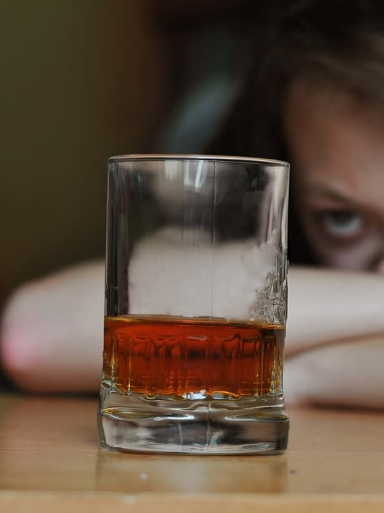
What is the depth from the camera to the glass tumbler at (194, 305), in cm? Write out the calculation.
Opposite edges: (194, 156), (192, 453)
Actual span parallel to the image plane ≈ 10.5 cm
Span in the image = √((194 − 192)² + (453 − 156)²) = 297 px
Focal length ≈ 2250 px
Depth = focal length × actual span / span in the image = 2250 × 10.5 / 297 = 79.5 cm
